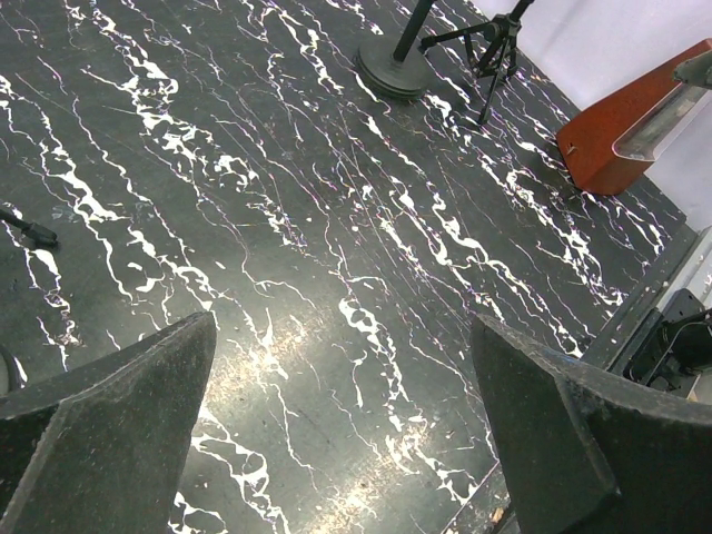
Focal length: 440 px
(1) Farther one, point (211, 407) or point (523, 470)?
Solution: point (211, 407)
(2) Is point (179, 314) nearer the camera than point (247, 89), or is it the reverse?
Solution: point (179, 314)
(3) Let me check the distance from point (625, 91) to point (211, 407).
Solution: about 61.0cm
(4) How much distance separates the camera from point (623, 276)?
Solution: about 56.0cm
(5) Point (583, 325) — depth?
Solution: about 49.9cm
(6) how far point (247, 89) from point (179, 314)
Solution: about 27.8cm
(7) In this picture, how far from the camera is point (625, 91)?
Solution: about 55.2cm
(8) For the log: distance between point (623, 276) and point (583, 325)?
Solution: about 11.9cm
